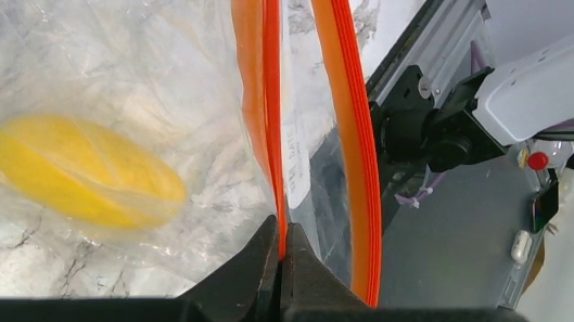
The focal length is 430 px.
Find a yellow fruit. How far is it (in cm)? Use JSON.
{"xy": [72, 165], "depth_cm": 28.4}
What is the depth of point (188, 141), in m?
0.347
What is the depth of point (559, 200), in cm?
93.2
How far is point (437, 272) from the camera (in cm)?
62.8
